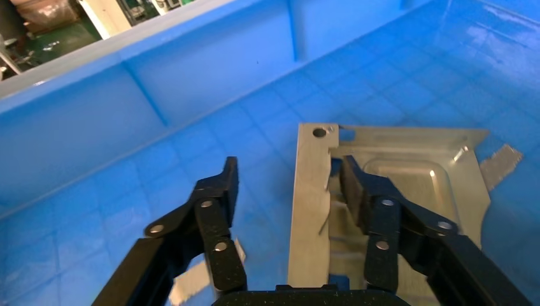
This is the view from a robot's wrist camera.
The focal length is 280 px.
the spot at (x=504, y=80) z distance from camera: 267 millimetres
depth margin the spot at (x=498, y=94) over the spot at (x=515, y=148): 34 millimetres
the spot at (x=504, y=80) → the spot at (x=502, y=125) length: 61 millimetres
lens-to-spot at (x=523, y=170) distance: 213 millimetres
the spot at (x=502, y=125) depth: 238 millimetres
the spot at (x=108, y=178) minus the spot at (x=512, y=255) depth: 86 millimetres
